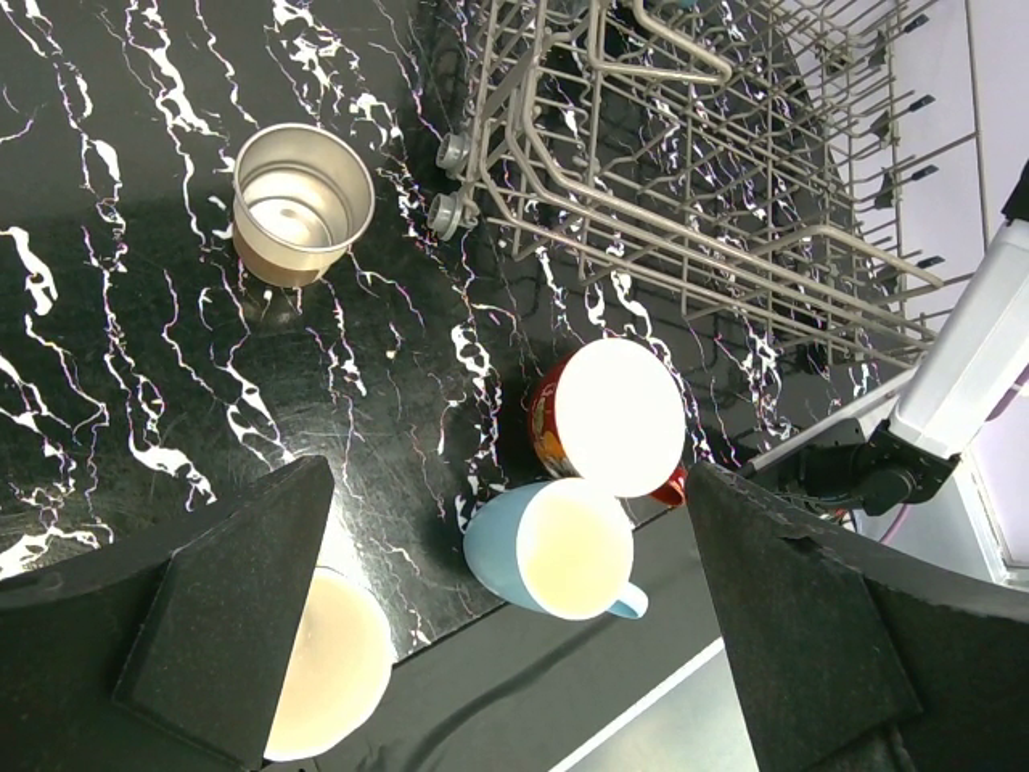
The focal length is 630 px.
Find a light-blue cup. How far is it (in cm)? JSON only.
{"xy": [549, 546], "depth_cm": 38.6}
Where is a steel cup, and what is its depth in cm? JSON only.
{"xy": [301, 185], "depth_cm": 40.1}
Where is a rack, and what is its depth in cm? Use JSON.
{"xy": [687, 145], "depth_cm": 63.4}
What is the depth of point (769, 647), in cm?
10.3
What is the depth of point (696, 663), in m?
0.524
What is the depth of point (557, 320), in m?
0.522
